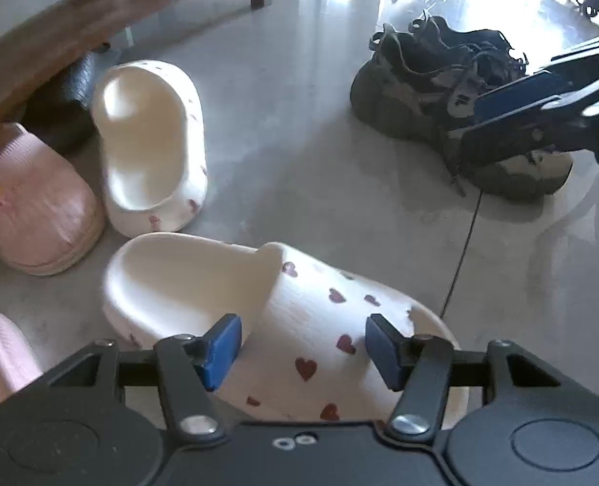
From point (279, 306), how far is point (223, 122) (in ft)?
0.878

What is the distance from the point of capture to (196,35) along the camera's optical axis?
1.562 ft

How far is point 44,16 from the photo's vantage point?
388 mm

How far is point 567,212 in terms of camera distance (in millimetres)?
299

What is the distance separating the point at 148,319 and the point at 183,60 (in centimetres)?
38.2

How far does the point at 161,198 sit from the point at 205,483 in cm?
24.2

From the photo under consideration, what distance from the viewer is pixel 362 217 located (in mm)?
287

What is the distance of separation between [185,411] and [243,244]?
0.693 feet

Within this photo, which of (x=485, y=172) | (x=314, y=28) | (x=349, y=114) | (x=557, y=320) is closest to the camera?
(x=557, y=320)

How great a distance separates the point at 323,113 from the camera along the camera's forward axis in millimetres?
363

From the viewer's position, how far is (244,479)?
1.93 inches

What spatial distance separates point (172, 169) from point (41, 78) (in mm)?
195

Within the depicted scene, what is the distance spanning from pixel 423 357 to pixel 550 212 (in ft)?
1.022

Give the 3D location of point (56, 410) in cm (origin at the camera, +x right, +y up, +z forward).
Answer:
(-5.2, -3.6, 5.8)

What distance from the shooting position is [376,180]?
0.311 metres

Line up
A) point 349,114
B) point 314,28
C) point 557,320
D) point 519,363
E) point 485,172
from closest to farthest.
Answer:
point 519,363 → point 557,320 → point 485,172 → point 349,114 → point 314,28

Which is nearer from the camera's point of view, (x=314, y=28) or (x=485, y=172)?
(x=485, y=172)

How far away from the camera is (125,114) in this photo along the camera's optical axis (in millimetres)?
284

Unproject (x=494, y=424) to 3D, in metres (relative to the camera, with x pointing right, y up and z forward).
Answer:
(0.037, -0.035, 0.056)

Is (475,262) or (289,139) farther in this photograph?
(289,139)

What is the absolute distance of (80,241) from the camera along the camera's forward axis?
252 millimetres

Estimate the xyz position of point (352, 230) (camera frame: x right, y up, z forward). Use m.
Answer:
(0.041, 0.010, 0.281)
